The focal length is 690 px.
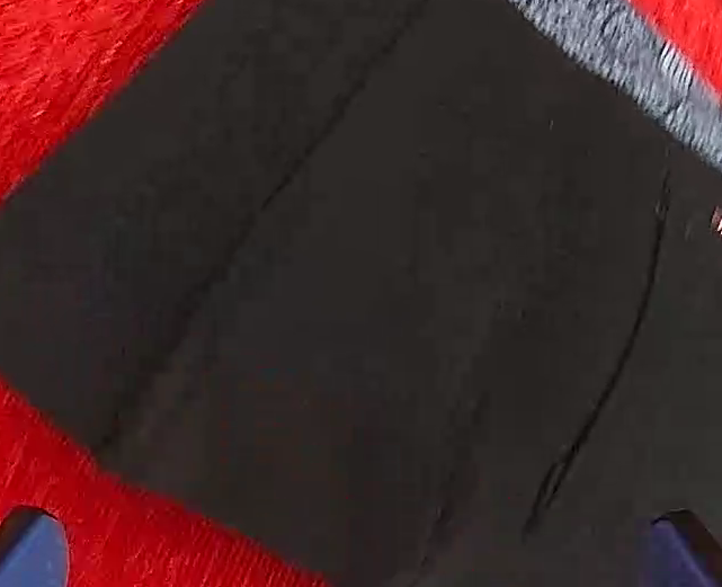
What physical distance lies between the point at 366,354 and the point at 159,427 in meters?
0.045

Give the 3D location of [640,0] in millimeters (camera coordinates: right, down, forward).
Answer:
(95, -100, 210)

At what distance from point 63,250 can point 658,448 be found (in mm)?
157

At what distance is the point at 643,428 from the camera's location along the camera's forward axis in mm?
176

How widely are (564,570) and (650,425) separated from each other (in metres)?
0.047

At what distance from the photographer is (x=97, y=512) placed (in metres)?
0.119

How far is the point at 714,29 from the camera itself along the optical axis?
231 mm

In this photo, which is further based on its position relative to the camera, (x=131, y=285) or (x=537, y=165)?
(x=537, y=165)

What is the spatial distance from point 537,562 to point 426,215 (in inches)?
3.41

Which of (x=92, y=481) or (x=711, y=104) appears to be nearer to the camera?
(x=92, y=481)

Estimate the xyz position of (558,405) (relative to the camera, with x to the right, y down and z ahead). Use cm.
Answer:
(4.8, 2.7, 16.4)

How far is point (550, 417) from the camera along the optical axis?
0.163m

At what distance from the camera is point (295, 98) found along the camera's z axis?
0.144 metres

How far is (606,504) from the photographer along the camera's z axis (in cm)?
16.7

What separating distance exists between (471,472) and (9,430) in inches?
3.84

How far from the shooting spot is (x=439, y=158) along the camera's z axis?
0.157 meters

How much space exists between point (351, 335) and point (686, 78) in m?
0.154

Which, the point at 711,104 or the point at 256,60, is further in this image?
the point at 711,104

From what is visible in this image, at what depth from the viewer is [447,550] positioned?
14.6 centimetres

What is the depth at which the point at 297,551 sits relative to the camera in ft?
0.432

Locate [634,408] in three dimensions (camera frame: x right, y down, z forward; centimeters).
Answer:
(7.4, 3.0, 17.6)
